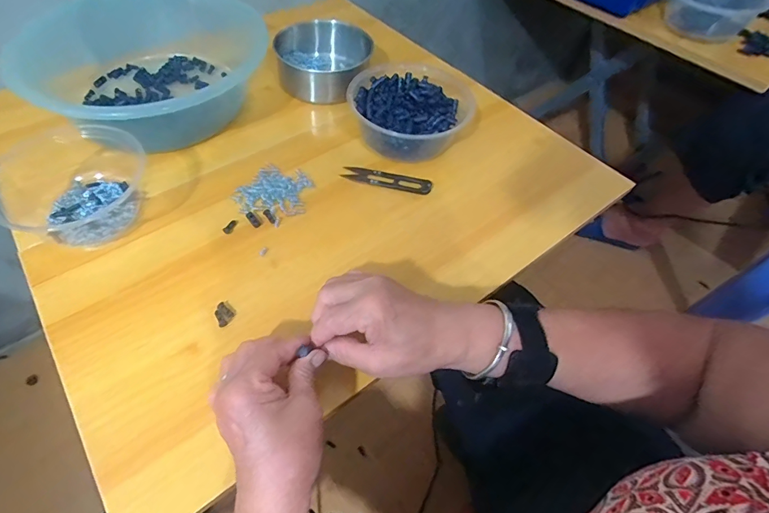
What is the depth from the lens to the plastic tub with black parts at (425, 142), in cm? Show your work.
Edges: (348, 104), (476, 104)
Real size parallel to the image plane ~ 15.2 cm
Size in pixels = 476 - 348 = 128 px
Focal length ~ 410 px
Distance = focal length * real size / size in pixels = 410 * 15.2 / 128 = 48.7 cm
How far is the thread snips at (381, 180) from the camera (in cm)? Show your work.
Edges: (342, 174), (431, 190)
Real size parallel to the image plane ~ 10.2 cm
Size in pixels = sqrt((431 - 342)**2 + (190 - 174)**2) = 90 px
Distance = focal length * real size / size in pixels = 410 * 10.2 / 90 = 46.5 cm
